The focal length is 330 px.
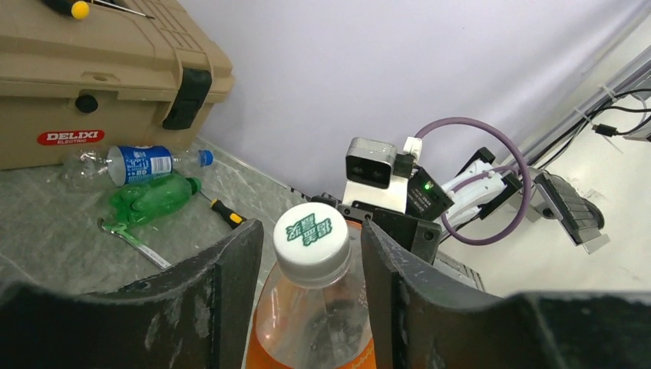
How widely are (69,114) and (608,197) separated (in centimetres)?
135.9

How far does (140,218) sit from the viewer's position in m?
0.454

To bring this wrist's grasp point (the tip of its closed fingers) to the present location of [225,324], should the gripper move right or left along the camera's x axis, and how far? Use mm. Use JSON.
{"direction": "left", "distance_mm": 22}

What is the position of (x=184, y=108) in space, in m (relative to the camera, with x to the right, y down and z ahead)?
(-0.217, -0.121, 0.511)

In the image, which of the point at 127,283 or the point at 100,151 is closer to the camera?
the point at 127,283

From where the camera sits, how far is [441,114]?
719 mm

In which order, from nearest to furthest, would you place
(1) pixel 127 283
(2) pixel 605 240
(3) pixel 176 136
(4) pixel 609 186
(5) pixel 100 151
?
(1) pixel 127 283 → (5) pixel 100 151 → (3) pixel 176 136 → (2) pixel 605 240 → (4) pixel 609 186

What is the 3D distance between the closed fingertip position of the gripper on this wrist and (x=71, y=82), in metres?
0.376

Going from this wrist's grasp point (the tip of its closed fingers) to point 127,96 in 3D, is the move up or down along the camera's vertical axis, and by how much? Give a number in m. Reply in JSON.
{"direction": "up", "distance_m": 0.134}

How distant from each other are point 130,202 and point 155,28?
253mm

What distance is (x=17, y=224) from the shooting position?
1.312ft

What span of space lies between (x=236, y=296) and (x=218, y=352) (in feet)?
0.064

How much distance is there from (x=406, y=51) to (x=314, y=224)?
0.606m

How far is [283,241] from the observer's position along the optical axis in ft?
0.415

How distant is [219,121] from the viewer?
74.6cm

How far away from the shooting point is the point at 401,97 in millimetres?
696

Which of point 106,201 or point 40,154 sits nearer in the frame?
point 40,154

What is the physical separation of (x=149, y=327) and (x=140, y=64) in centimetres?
47.4

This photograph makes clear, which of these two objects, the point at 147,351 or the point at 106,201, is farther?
the point at 106,201

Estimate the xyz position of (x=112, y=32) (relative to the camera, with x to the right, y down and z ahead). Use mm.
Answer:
(-265, -192, 410)

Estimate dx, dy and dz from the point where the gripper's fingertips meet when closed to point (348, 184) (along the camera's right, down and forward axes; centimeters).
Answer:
(2.9, -1.9, 17.1)

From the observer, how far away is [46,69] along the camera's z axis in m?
0.348

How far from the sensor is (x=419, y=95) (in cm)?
69.3

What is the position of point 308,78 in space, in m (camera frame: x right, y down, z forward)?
(-0.032, -0.222, 0.679)

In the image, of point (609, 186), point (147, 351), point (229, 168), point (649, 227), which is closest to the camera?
point (147, 351)

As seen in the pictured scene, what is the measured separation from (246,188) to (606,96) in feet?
2.366

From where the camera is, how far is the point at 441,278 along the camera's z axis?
84mm
